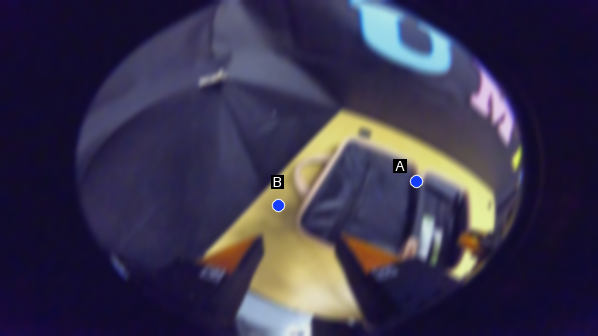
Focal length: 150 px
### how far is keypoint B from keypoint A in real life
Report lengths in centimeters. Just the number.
33.8

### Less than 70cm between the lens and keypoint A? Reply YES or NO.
YES

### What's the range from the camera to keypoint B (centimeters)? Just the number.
31.0

